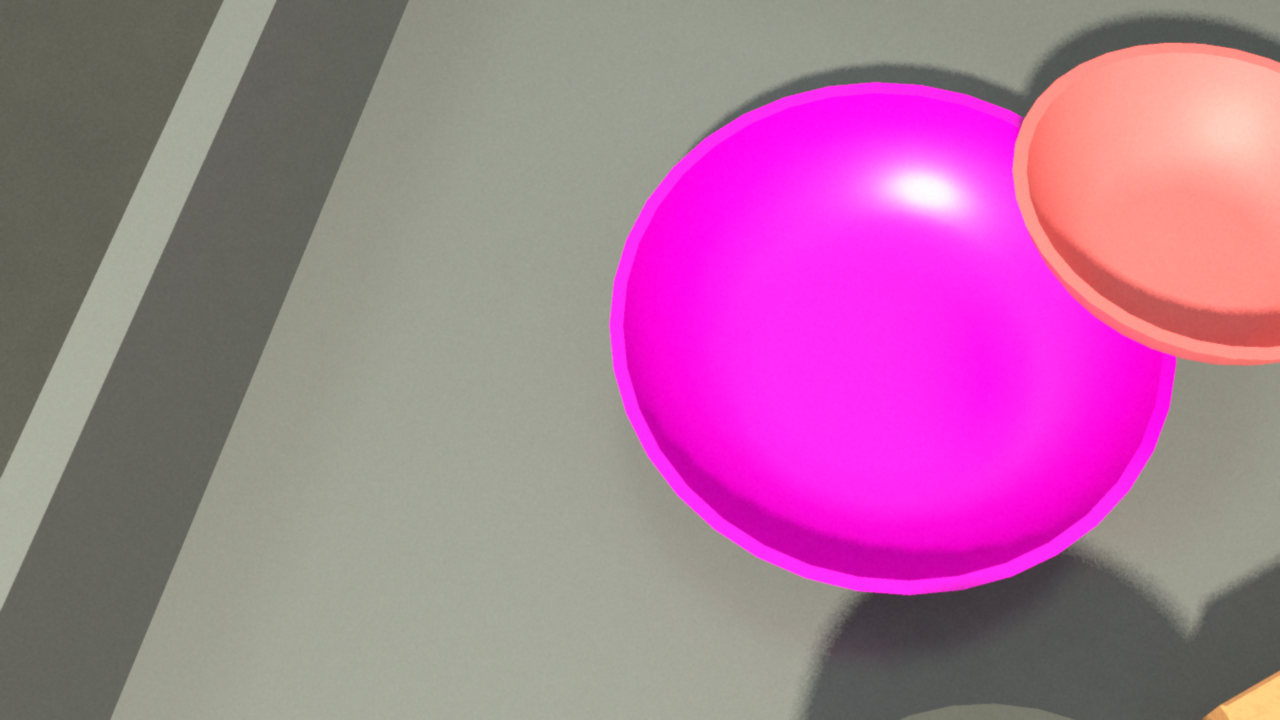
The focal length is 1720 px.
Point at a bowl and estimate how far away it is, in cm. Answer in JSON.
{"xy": [874, 347], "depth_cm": 40.5}
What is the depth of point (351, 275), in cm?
42.0
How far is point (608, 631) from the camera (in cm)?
38.2
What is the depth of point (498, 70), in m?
0.443
